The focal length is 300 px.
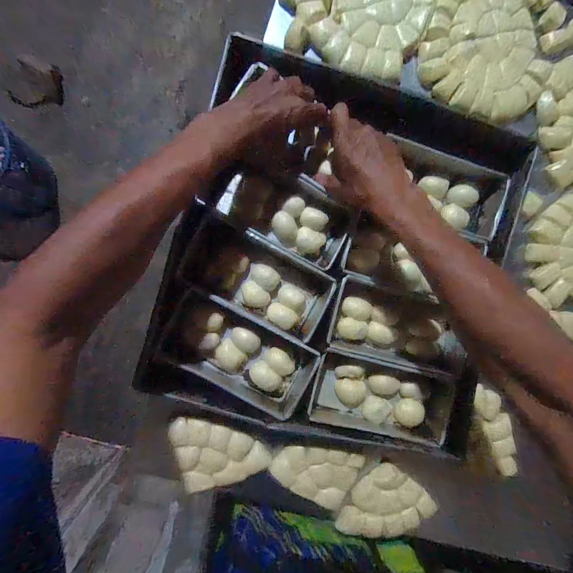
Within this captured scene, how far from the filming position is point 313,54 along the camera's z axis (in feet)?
1.440

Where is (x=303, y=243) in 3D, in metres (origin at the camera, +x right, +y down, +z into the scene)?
(0.024, -0.060, 0.413)

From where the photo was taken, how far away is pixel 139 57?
1239mm

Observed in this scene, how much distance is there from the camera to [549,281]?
459 millimetres

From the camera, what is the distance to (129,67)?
1.255 metres

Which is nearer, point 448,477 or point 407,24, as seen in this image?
point 407,24

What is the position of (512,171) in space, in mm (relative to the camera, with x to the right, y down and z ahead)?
(313, -159, 409)

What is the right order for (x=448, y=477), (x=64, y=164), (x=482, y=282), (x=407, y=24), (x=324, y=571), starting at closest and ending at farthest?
(x=482, y=282)
(x=324, y=571)
(x=407, y=24)
(x=448, y=477)
(x=64, y=164)

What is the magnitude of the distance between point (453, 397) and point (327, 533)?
283 millimetres

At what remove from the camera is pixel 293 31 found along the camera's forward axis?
0.411m

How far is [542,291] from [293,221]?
40.5cm

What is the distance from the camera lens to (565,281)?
0.461 metres

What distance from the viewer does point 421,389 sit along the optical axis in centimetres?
43.4

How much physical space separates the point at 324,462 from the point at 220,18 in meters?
1.641

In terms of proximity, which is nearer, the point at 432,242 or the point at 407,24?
the point at 432,242

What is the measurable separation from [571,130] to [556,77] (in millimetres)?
83

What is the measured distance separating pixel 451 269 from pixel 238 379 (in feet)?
0.999

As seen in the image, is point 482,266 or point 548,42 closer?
point 482,266

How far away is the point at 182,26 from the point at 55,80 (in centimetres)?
56.2

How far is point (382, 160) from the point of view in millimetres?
328

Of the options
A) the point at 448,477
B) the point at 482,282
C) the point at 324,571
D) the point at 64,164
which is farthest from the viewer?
the point at 64,164

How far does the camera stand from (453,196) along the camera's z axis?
44.9 centimetres

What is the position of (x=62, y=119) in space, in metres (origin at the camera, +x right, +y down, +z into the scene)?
(-0.952, -0.708, 1.256)
